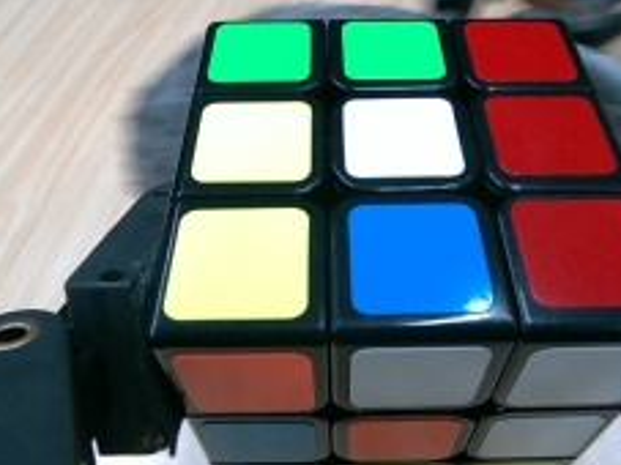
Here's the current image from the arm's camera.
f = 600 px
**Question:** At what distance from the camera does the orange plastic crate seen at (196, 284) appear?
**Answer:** Not in frame.

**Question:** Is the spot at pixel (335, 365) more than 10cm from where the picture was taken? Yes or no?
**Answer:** No.

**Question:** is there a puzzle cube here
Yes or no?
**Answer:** Yes.

